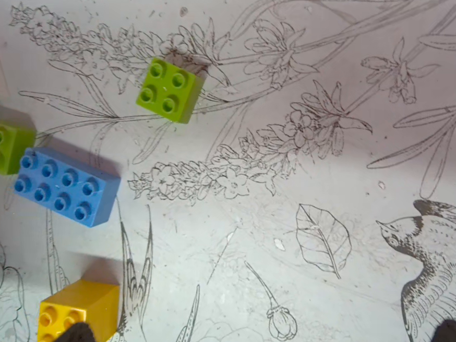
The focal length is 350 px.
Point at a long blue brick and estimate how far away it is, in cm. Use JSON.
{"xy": [74, 189], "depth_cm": 23.7}
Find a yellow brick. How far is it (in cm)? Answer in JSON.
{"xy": [84, 302], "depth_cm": 22.4}
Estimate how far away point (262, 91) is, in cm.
23.8
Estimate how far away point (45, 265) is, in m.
0.262
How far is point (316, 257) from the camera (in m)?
0.232
